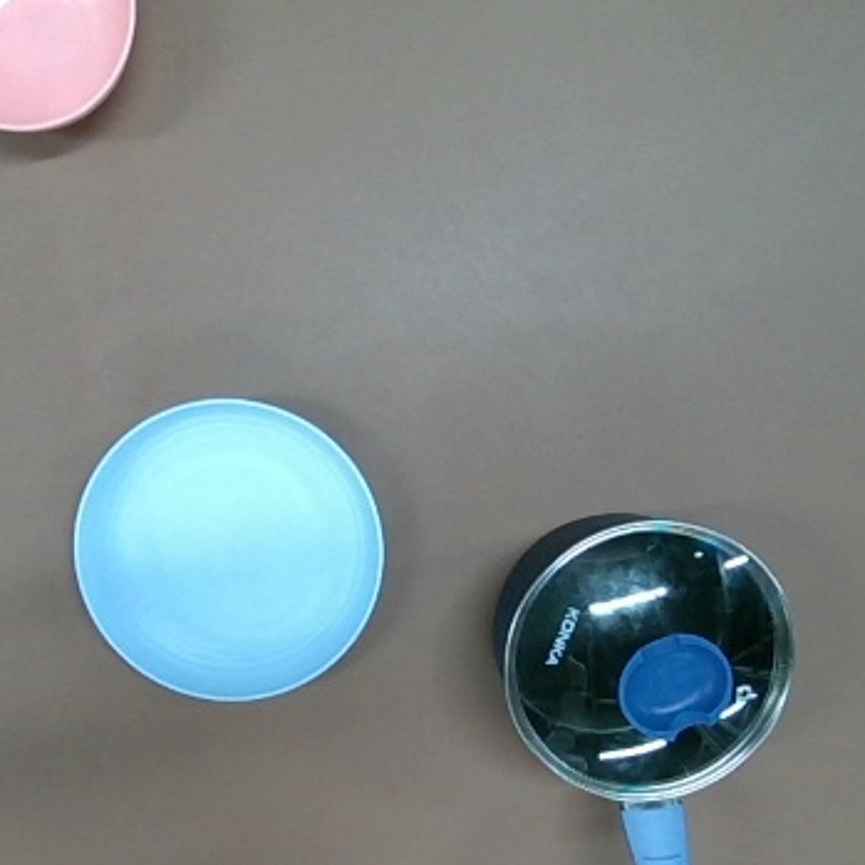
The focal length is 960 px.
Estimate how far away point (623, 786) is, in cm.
57.4
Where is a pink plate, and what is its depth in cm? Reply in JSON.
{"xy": [23, 55], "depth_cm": 57.4}
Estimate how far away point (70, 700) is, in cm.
66.7
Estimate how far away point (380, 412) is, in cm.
62.6
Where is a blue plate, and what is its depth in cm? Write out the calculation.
Pixel: (226, 524)
Endpoints: (75, 550), (382, 550)
Span in the image = 382 - 75 = 307 px
Physical span: about 20.0 cm
Distance = focal length * physical span / span in the image = 960 * 20.0 / 307 = 62.5 cm
